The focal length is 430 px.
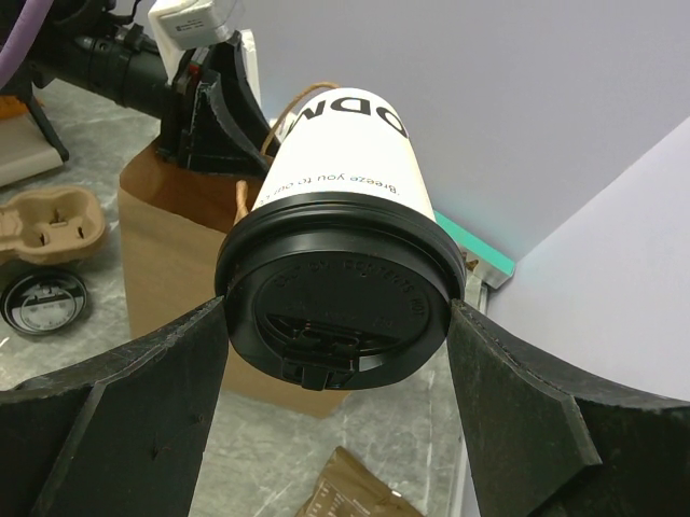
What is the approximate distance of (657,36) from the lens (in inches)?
19.52

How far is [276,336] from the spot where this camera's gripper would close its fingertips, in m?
0.024

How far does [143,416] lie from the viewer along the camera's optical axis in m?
0.086

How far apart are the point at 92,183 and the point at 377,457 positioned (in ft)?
1.960

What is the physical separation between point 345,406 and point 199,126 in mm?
428

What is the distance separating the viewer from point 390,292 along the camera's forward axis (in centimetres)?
13.3

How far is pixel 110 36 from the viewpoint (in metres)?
0.300

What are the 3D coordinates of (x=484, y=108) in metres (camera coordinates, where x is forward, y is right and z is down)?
(0.639, 0.199, -0.224)

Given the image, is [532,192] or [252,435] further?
[532,192]

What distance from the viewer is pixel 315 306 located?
5.49 inches

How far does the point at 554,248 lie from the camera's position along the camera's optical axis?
0.707 meters

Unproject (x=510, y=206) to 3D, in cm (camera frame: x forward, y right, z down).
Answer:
(74.0, 27.5, -8.7)

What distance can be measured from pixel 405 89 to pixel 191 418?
647 millimetres

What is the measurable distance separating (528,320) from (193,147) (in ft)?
1.856

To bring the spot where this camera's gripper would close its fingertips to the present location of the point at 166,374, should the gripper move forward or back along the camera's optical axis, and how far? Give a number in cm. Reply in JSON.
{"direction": "back", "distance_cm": 5.3}

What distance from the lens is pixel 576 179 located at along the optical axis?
65.5cm

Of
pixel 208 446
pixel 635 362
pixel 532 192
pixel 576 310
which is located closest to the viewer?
pixel 635 362

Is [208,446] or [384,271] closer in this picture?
[384,271]

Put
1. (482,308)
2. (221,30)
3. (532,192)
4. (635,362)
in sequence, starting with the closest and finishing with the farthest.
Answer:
1. (221,30)
2. (635,362)
3. (532,192)
4. (482,308)

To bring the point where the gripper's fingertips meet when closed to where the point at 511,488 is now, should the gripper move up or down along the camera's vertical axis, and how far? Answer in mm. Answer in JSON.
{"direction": "down", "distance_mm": 29}

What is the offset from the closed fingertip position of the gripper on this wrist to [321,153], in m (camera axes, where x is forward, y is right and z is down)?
(0.006, -0.006, -0.056)

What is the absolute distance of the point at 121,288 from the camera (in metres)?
0.588

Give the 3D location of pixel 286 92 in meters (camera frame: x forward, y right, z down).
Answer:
(0.753, -0.119, -0.293)

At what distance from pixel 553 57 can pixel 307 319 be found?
22.48 inches

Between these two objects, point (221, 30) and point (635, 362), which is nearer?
point (221, 30)

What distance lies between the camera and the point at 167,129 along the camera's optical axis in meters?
0.332

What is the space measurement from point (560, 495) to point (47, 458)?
80mm
